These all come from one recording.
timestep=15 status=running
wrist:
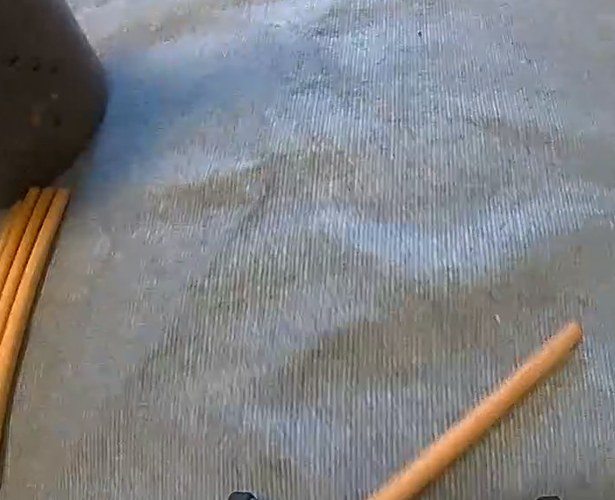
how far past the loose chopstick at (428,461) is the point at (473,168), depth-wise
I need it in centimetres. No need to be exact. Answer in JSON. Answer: {"result_cm": 4}
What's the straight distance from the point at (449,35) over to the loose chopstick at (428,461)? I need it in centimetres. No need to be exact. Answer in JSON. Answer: {"result_cm": 15}
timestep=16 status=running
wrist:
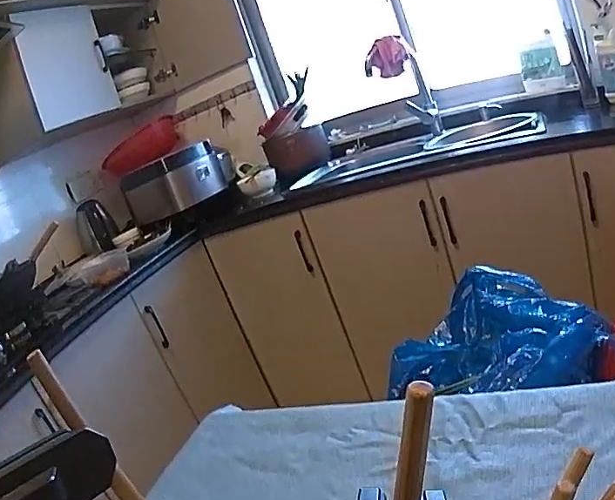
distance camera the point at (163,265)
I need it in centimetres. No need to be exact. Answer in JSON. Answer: {"result_cm": 149}
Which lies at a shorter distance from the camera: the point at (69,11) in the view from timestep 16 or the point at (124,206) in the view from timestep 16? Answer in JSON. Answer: {"result": "point at (69,11) in the view from timestep 16"}
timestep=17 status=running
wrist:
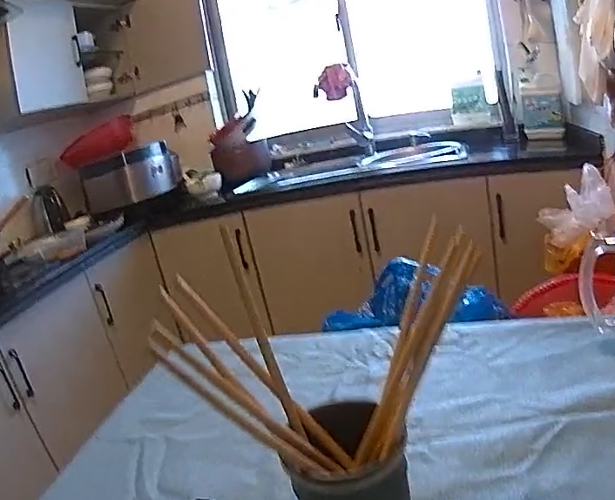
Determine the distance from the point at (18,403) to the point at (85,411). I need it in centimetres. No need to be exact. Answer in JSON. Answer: {"result_cm": 25}
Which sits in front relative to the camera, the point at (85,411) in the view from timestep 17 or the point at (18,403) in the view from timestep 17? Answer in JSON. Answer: {"result": "point at (18,403) in the view from timestep 17"}
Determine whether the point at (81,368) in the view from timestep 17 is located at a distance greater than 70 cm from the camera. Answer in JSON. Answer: {"result": true}
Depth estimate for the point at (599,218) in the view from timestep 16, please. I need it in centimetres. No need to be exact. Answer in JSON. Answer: {"result_cm": 119}
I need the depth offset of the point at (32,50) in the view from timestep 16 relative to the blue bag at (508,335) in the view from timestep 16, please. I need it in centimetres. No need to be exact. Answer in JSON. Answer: {"result_cm": 77}
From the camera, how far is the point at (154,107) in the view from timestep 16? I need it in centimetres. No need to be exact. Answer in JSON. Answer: {"result_cm": 215}
